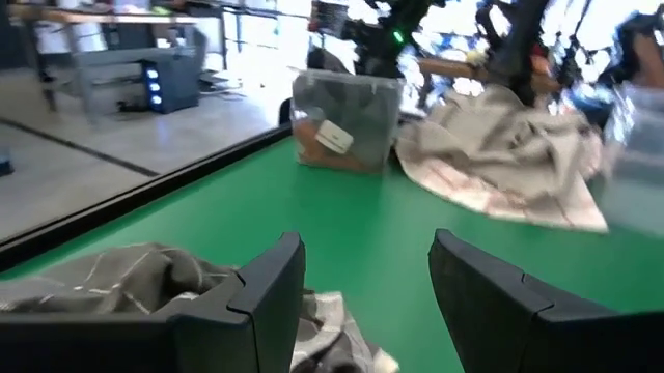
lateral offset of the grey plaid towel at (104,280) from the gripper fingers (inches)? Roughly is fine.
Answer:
left: 6in
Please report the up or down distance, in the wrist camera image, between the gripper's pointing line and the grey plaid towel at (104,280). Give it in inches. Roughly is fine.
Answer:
down: 2in
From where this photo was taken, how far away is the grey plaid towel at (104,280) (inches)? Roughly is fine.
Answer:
approximately 8in
